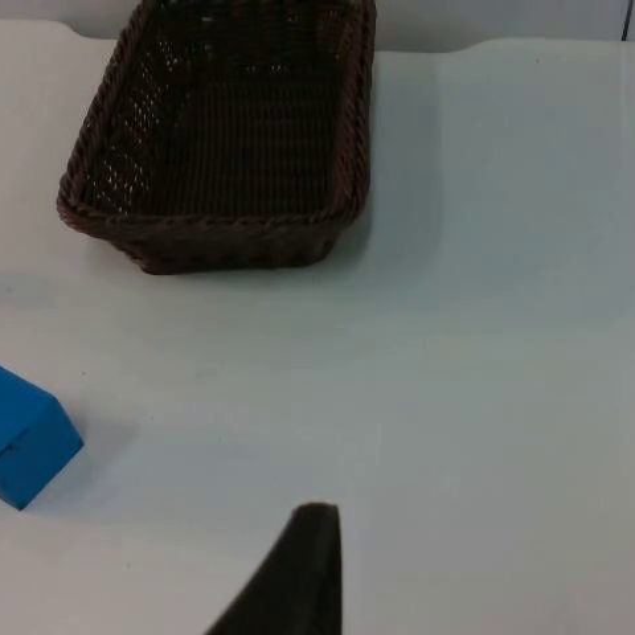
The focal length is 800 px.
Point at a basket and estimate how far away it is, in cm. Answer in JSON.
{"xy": [224, 126], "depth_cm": 66.5}
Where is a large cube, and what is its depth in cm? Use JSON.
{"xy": [12, 435], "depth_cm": 41.9}
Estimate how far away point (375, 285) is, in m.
0.544
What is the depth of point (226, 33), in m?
0.697
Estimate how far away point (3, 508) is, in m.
0.447
